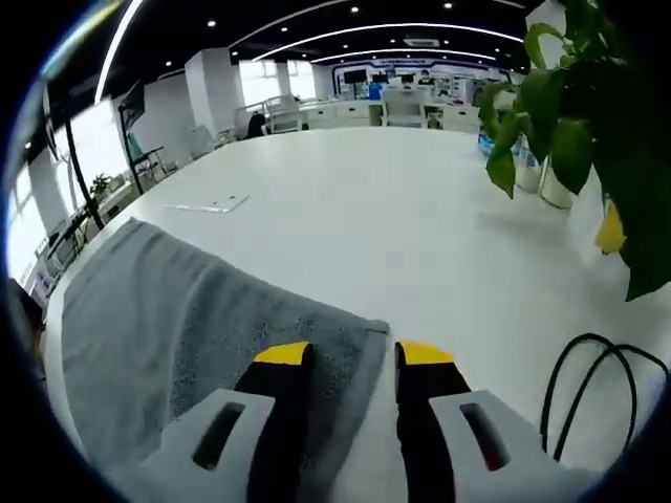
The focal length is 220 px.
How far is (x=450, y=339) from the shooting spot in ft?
0.408

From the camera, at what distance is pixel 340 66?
211.10 inches

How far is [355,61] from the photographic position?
5.125 meters

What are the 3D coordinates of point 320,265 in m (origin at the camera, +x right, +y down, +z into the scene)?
(-0.023, 0.020, 0.196)

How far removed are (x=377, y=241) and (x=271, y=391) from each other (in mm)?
168

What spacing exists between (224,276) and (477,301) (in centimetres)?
22.8

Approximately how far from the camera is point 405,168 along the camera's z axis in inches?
14.23

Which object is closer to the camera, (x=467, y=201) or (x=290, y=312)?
(x=290, y=312)

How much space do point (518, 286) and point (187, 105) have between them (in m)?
5.765

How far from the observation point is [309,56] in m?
5.148

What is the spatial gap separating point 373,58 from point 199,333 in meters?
7.503

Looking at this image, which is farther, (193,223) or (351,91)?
(351,91)

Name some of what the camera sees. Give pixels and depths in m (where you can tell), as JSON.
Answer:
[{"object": "towel", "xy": [177, 314], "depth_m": 0.160}, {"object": "leafy plant", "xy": [591, 126]}]

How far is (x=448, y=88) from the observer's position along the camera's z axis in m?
4.075

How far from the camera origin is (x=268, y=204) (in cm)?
30.7

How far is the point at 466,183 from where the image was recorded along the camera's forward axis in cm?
29.6

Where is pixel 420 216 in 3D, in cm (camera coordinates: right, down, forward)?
(8.5, -3.1, 23.8)
